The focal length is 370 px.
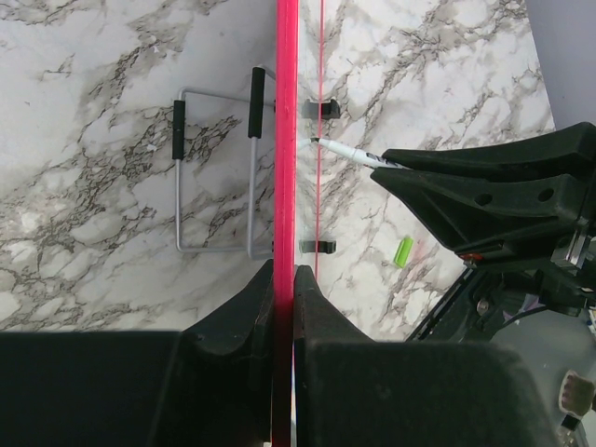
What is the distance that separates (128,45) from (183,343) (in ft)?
1.15

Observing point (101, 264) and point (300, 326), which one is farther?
point (101, 264)

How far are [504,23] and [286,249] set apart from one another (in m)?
0.67

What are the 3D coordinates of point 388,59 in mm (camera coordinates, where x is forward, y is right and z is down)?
(462, 112, -215)

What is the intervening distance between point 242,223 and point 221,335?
0.31 meters

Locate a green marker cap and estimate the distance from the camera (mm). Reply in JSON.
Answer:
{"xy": [403, 251], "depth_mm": 504}

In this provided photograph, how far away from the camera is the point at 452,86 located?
20.77 inches

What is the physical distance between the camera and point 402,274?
1.675 ft

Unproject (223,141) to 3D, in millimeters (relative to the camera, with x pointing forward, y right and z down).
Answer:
(362, -76, -86)

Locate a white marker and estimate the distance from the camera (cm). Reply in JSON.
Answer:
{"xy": [349, 154], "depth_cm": 26.5}

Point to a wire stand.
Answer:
(214, 168)

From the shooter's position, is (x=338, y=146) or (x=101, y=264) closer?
(x=338, y=146)

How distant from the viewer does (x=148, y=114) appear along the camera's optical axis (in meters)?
0.33

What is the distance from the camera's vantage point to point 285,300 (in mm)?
101

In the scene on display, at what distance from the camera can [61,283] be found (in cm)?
30.3

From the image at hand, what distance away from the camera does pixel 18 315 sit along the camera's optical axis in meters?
0.29

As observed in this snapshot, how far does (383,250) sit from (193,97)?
0.30 m

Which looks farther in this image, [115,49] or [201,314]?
[201,314]

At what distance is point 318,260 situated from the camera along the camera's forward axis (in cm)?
43.2

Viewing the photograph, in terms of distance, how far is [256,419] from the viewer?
0.07 metres
